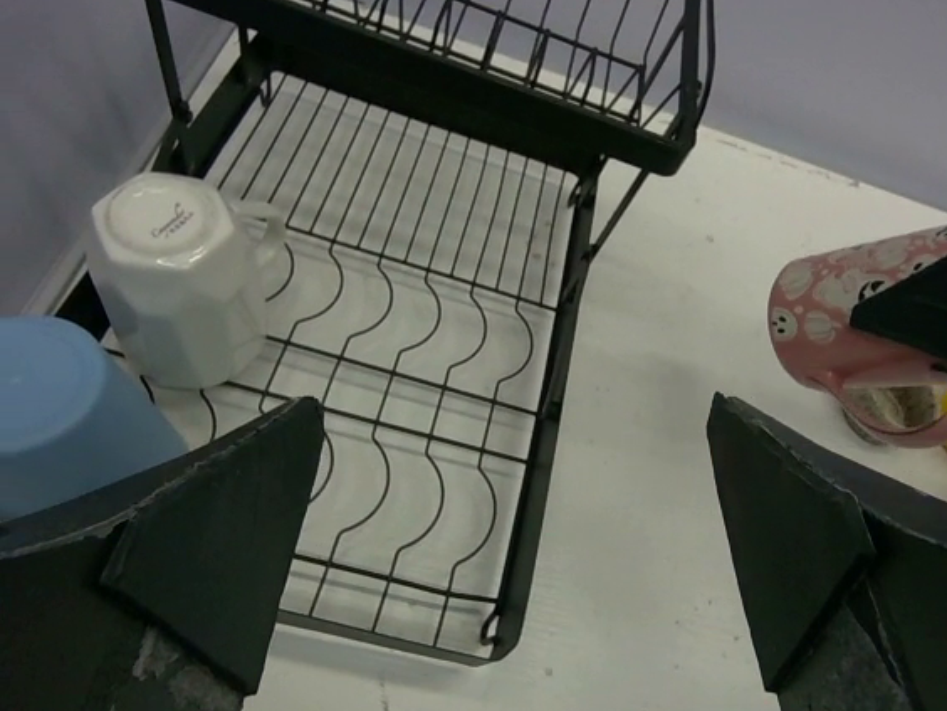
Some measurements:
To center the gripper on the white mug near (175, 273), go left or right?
left
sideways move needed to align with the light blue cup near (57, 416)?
left: 171mm
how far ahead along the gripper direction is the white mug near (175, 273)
148mm
